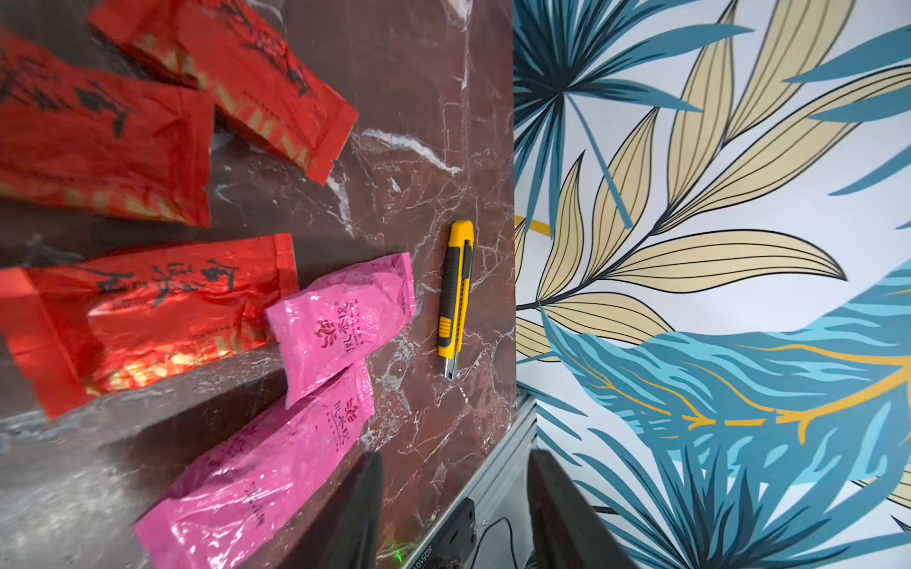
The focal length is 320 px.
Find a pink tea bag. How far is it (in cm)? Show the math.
Location: (333, 323)
Edges: (315, 280), (365, 356)
Size in pixels = sqrt((365 - 315)**2 + (356 - 280)**2) = 91 px
Real size ~ 5.5 cm
Distance from the camera = focal length * real size / size in pixels = 320 * 5.5 / 91 = 19.3 cm
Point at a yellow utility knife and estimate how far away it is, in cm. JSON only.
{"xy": [457, 263], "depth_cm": 32.5}
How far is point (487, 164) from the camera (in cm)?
38.3
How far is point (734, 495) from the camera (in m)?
0.42
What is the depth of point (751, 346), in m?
0.38
